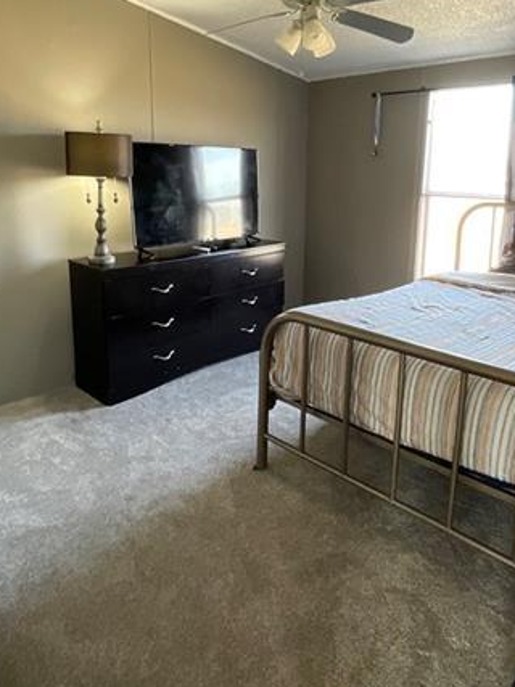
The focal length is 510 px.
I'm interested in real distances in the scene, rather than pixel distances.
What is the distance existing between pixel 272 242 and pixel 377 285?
1.12 m

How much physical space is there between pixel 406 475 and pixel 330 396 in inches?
23.9

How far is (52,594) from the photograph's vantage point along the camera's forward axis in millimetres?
1884

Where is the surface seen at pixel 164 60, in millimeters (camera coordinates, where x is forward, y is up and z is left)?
(3332, 2013, 654)

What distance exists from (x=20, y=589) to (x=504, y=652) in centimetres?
157

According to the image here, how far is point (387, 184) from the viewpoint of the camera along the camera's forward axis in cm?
419

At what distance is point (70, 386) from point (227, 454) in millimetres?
1377

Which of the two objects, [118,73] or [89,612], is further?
[118,73]

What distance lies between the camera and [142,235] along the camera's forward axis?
330 cm

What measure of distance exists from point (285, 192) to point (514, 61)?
210 centimetres

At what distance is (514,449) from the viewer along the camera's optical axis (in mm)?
1715

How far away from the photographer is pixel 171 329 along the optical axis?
3399 millimetres

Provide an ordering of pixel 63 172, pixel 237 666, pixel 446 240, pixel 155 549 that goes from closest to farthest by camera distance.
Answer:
1. pixel 237 666
2. pixel 155 549
3. pixel 63 172
4. pixel 446 240

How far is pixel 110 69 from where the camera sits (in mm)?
3102

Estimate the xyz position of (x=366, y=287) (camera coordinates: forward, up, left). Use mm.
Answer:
(4610, 555, -1003)

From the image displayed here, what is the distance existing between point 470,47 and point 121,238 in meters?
2.84

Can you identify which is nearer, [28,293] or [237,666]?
[237,666]

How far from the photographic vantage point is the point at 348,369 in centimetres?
211

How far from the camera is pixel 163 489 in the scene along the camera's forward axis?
7.91 feet

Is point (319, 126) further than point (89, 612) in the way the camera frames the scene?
Yes

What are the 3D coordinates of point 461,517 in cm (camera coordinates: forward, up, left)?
(225, -70, -86)

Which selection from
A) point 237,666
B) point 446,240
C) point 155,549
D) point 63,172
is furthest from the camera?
point 446,240

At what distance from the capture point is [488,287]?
3080 millimetres
